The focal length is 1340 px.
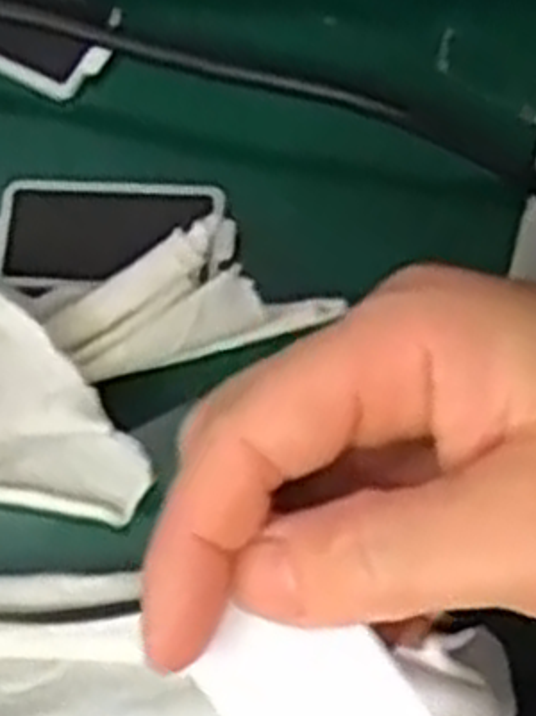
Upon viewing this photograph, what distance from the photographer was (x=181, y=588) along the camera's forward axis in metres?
0.24

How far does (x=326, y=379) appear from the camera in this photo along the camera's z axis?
23.7 cm

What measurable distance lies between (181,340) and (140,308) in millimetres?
13

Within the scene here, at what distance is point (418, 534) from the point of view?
227mm

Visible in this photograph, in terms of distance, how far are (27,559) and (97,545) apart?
0.02 meters

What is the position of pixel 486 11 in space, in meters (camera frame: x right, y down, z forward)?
(0.062, -0.097, 0.393)

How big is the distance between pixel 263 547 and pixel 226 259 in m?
0.14

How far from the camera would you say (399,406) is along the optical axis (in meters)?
0.24

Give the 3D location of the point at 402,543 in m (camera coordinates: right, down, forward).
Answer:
(0.023, 0.032, 0.227)

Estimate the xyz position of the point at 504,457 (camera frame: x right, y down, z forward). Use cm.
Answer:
(4.1, 1.7, 23.1)

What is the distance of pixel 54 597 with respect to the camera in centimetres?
32.1

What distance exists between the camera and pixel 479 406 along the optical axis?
0.24 metres

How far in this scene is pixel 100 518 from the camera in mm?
341

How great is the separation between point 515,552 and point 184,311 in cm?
14.3

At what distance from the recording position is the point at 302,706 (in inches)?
9.67

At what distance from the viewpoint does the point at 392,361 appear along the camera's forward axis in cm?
23.8

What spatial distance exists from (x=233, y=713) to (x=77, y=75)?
0.700 ft
